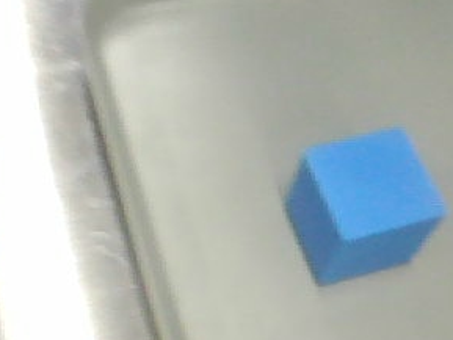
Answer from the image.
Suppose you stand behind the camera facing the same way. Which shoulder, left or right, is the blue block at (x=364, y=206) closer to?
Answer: right
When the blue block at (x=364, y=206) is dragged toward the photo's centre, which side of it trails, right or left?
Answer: right
